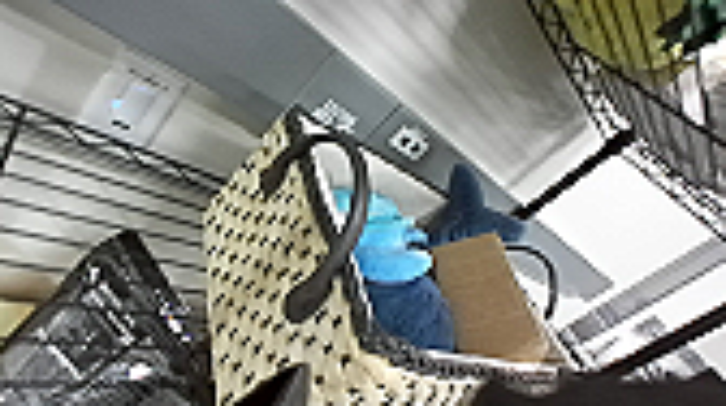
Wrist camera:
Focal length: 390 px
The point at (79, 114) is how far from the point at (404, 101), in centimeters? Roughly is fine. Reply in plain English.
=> The point at (404, 101) and the point at (79, 114) sit about 42 cm from each other.
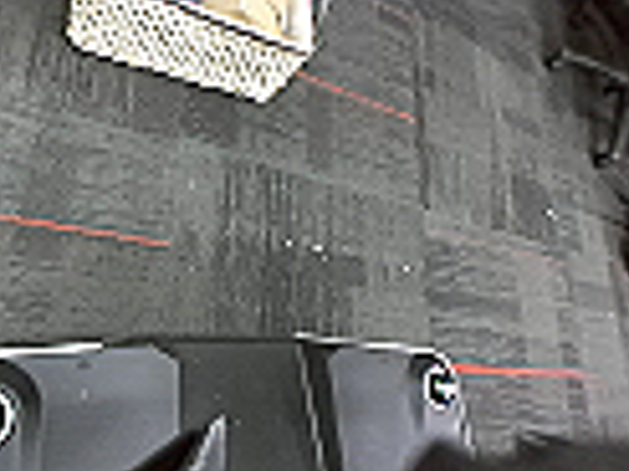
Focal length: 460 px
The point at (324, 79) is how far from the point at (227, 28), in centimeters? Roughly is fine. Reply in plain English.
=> The point at (227, 28) and the point at (324, 79) sit about 38 cm from each other.
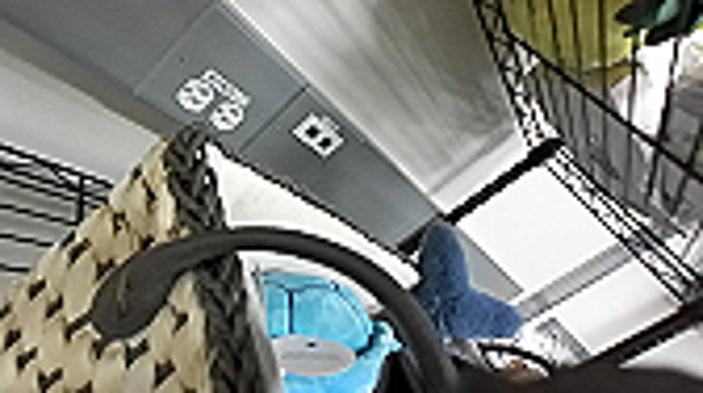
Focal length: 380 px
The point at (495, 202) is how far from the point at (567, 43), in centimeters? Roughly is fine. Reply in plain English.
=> The point at (567, 43) and the point at (495, 202) sit about 53 cm from each other.
